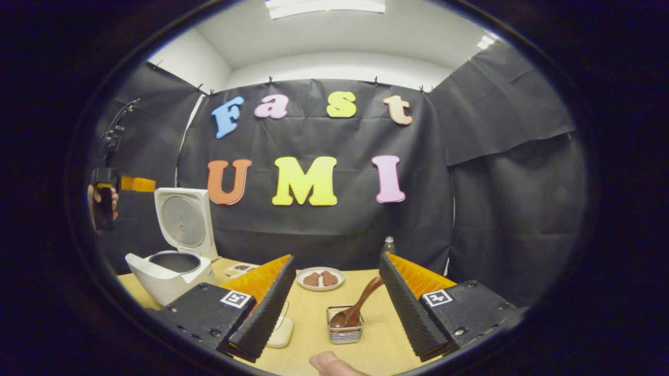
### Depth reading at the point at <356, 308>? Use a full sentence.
The z-distance from the camera to the point at <356, 308> is 274 millimetres.

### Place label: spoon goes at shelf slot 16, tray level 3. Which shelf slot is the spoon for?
Slot 16

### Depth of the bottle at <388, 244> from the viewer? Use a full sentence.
From where the picture was taken, the bottle at <388, 244> is about 585 millimetres away.

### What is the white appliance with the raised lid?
A rice cooker

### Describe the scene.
A two-jawed gripper reaches over a light wooden table holding a white appliance with its lid open, a plate of brown food and a small container with brown utensils. Black cloth hangs behind the table, with large colourful letters on it. Part of a hand shows at the bottom, and another hand holds a device at the left.

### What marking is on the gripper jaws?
Black-and-white square markers

